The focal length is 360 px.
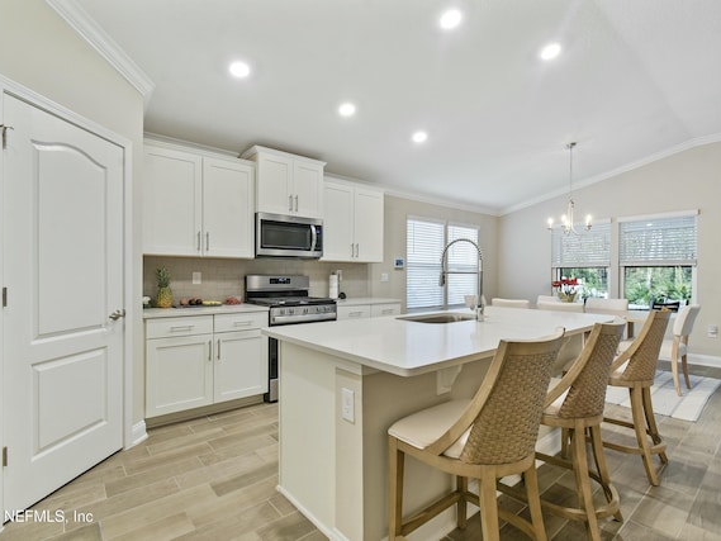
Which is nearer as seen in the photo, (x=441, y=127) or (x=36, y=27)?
(x=36, y=27)

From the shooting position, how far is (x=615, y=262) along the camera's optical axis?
18.4ft

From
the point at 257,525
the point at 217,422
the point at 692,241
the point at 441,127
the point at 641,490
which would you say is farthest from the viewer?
the point at 692,241

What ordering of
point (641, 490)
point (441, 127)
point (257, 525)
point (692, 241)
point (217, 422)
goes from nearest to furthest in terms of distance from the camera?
point (257, 525)
point (641, 490)
point (217, 422)
point (441, 127)
point (692, 241)

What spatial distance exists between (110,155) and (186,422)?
6.89ft

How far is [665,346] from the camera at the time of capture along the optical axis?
395 centimetres

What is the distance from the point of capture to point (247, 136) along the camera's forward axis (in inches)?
139

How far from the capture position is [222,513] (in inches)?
71.8

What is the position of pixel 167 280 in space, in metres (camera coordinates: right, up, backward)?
(-1.72, -0.09, -3.21)

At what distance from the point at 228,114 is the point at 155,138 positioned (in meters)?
0.79

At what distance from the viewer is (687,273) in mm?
5065

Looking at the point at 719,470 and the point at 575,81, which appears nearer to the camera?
the point at 719,470

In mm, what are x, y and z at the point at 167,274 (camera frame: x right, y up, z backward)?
(-1775, -34, -3328)

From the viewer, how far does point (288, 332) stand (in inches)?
72.3

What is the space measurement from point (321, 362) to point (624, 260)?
5.74 metres

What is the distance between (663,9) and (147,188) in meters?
4.12

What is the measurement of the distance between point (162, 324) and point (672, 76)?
505 centimetres

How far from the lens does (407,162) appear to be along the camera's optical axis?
15.1ft

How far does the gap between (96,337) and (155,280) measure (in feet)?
3.69

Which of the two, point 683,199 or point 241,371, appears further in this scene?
point 683,199

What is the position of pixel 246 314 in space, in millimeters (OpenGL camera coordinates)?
(-1022, -395, -3237)

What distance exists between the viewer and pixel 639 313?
17.6 feet

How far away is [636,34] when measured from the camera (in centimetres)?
286
